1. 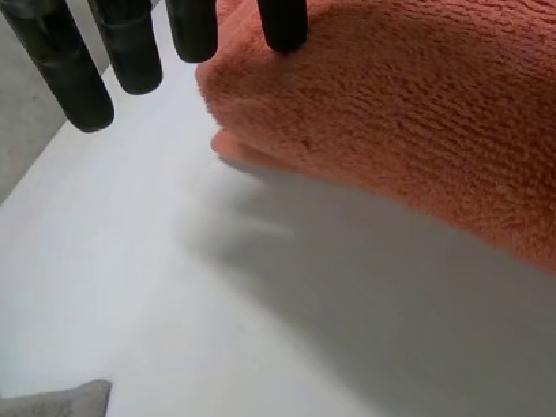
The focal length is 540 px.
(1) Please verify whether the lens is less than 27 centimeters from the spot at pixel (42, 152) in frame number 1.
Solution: No
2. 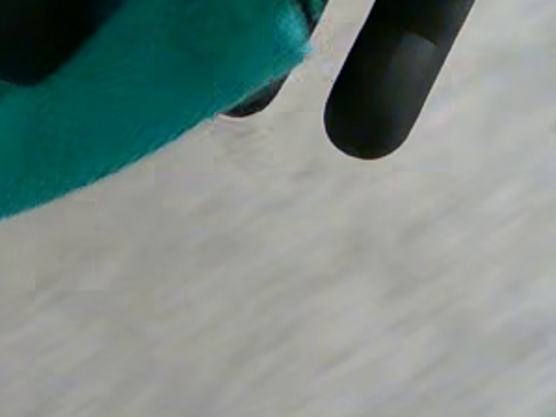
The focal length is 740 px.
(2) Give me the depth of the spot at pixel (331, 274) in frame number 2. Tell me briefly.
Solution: Roughly 63.0 centimeters.
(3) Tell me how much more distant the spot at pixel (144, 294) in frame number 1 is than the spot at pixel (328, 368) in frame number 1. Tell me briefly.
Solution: 9.0 centimeters, approximately.
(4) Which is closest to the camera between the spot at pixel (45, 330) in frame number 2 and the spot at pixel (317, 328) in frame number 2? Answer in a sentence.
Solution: The spot at pixel (45, 330) in frame number 2 is nearer.
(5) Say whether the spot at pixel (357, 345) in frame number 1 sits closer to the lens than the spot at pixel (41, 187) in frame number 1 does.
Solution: Yes
